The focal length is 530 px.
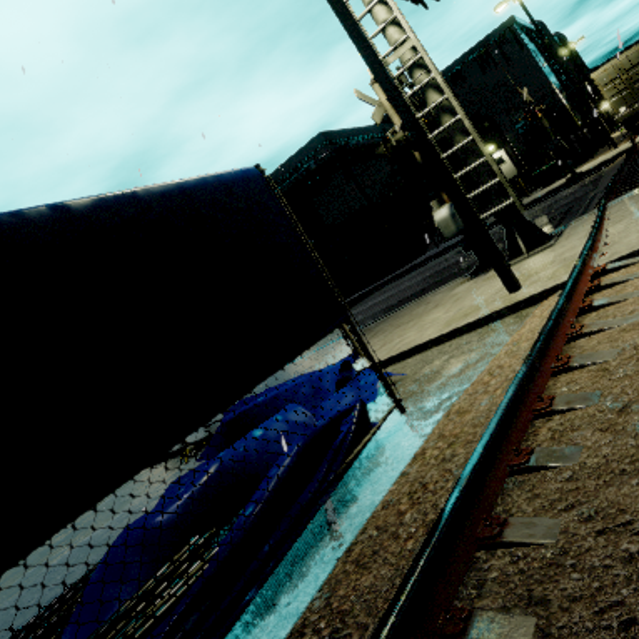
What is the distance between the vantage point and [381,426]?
591 cm

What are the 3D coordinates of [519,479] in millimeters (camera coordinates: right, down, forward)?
(1125, 879, 3207)

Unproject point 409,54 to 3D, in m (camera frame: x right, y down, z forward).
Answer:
(1.83, -5.38, 10.30)

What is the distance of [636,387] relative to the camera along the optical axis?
349 centimetres

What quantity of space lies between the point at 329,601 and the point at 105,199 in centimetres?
317

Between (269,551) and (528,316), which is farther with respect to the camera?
(528,316)

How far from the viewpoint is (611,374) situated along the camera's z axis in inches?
152

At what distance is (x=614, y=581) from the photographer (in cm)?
219

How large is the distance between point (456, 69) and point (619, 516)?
2493 inches

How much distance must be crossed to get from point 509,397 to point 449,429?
3.54 feet

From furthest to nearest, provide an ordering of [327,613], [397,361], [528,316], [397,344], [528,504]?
[397,344], [397,361], [528,316], [327,613], [528,504]

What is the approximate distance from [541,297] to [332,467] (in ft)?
12.9

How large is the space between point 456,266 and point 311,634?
17753mm

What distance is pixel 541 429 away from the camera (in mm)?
3642

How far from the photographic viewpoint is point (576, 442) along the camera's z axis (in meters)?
3.26

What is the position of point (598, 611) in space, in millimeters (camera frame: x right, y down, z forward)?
(994, 1027, 2108)

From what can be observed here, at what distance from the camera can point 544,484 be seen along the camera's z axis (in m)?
3.03

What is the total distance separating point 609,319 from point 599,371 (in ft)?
3.57

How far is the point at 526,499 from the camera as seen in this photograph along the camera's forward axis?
2.99 meters

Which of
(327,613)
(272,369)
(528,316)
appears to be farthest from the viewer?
(528,316)

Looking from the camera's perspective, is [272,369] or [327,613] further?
[272,369]

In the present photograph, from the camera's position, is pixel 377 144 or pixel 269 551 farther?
pixel 377 144

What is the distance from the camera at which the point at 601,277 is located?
21.7ft
